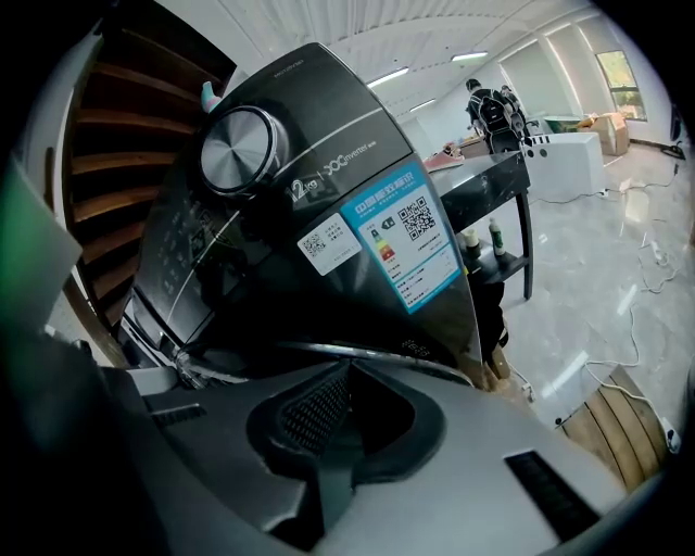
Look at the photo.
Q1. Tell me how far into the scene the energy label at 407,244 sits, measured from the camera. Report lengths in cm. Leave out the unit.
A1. 12.4

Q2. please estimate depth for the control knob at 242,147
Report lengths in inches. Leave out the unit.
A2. 3.0

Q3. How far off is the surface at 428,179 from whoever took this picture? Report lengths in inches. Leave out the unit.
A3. 4.2

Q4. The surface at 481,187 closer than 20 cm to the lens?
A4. No

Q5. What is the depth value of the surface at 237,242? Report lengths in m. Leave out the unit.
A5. 0.116

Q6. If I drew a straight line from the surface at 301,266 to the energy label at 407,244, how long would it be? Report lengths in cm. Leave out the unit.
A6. 8.6

